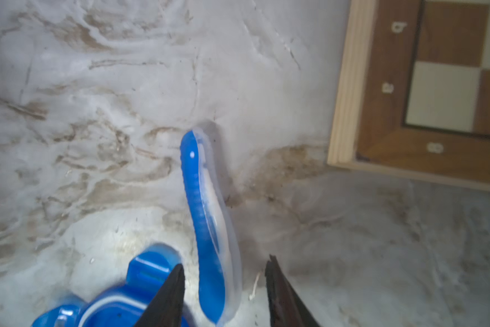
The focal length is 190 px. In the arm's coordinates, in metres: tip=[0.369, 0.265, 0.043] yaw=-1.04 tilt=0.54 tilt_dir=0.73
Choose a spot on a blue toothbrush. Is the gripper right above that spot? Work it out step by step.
Blue toothbrush: pixel (208, 220)
Spot straight below the gripper: (227, 268)
Error right in the image: about -0.011 m
Error up in the image: about 0.023 m
Image right, in the arm's axes = (cos(yaw), sin(yaw)) = (cos(-1.04), sin(-1.04)) = (0.506, -0.862)
Image up, in the arm's axes = (-sin(yaw), cos(yaw)) = (0.862, 0.506)
Move = error right * image right + error up * image up = -0.011 * (0.506, -0.862) + 0.023 * (0.862, 0.506) = (0.014, 0.021) m
Goal = tip + move = (0.369, 0.265) + (0.014, 0.021) = (0.383, 0.286) m
Distance to move = sqrt(0.014^2 + 0.021^2) = 0.025 m
Lined up (within 0.02 m)? 0.025 >= 0.02, so no
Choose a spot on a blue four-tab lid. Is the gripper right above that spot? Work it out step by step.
Blue four-tab lid: pixel (123, 307)
Spot straight below the gripper: (227, 268)
Error right in the image: about -0.067 m
Error up in the image: about -0.030 m
Image right, in the arm's axes = (cos(yaw), sin(yaw)) = (cos(-1.04), sin(-1.04)) = (0.506, -0.862)
Image up, in the arm's axes = (-sin(yaw), cos(yaw)) = (0.862, 0.506)
Move = error right * image right + error up * image up = -0.067 * (0.506, -0.862) + (-0.030) * (0.862, 0.506) = (-0.060, 0.043) m
Goal = tip + move = (0.369, 0.265) + (-0.060, 0.043) = (0.309, 0.308) m
Distance to move = sqrt((-0.060)^2 + 0.043^2) = 0.074 m
Lined up (within 0.02 m)? 0.074 >= 0.02, so no
